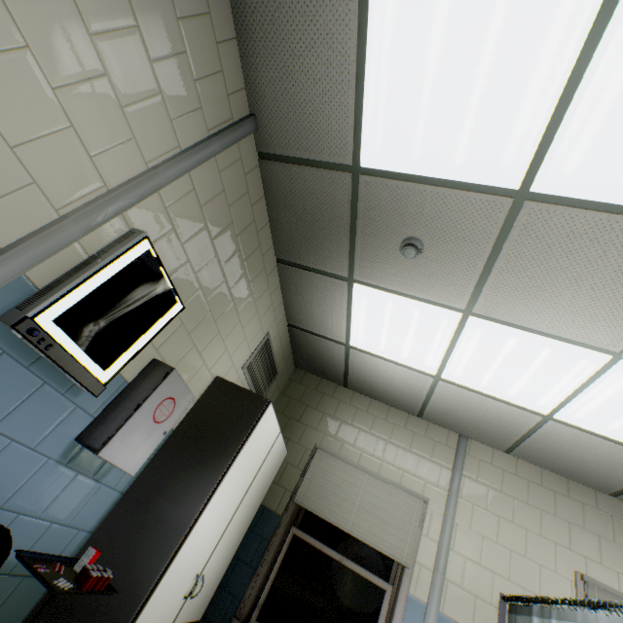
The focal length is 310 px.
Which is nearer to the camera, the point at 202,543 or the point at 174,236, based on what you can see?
the point at 174,236

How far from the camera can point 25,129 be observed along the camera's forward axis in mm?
1153

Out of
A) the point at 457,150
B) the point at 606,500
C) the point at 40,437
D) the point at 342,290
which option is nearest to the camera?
the point at 40,437

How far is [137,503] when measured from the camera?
6.86 ft

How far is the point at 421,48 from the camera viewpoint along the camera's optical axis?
60.3 inches

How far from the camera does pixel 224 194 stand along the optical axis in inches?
86.1

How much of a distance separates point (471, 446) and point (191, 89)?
14.2ft

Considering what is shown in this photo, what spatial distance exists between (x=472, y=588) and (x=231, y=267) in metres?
3.63

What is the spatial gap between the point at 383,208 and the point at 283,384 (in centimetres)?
294

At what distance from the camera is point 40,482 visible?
5.28 feet

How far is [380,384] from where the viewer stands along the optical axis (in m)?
3.83

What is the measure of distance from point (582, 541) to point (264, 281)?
13.2 feet

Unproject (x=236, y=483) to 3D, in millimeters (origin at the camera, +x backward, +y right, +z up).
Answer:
(-2389, -579, -1318)

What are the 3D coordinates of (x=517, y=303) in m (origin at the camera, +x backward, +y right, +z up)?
(-2.24, 1.48, 0.06)

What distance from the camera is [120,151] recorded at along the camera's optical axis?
1476 mm

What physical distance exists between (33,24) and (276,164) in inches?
57.3

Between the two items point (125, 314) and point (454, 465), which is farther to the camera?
point (454, 465)

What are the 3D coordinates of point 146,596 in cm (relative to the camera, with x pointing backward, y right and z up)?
(-177, -94, -162)

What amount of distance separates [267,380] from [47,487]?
231 cm

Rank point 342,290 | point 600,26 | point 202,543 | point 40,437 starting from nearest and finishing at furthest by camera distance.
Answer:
point 600,26, point 40,437, point 202,543, point 342,290

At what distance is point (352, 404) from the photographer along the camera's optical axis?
13.6ft

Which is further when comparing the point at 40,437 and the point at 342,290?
the point at 342,290

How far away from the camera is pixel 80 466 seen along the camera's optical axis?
1.80 m
